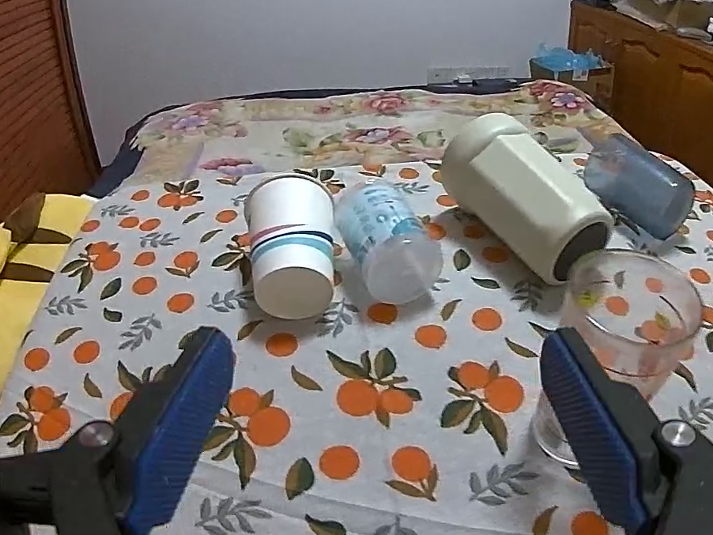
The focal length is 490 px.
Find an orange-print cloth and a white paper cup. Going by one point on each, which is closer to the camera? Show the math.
Orange-print cloth: at (374, 495), depth ≈ 21.1 cm
White paper cup: at (285, 210), depth ≈ 32.5 cm
Depths: 21.1 < 32.5
Closer: orange-print cloth
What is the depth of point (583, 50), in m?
2.207
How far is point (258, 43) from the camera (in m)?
2.067
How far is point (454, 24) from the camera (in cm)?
221.2
